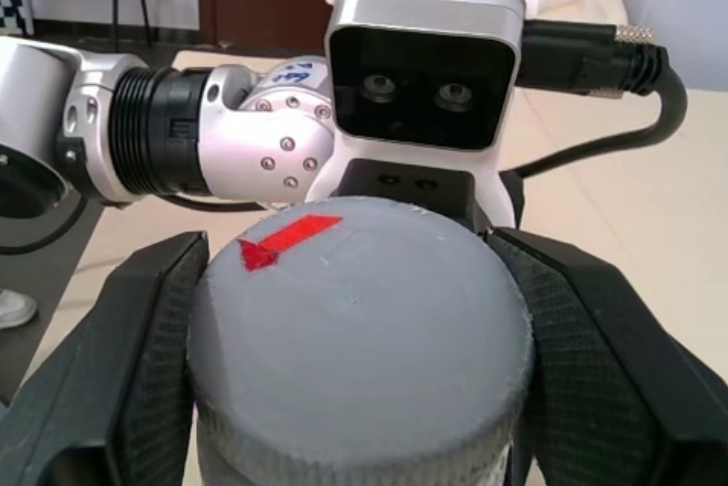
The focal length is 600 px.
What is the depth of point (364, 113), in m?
0.149
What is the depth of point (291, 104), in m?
0.216
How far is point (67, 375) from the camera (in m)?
0.064
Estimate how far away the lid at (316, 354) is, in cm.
7.9
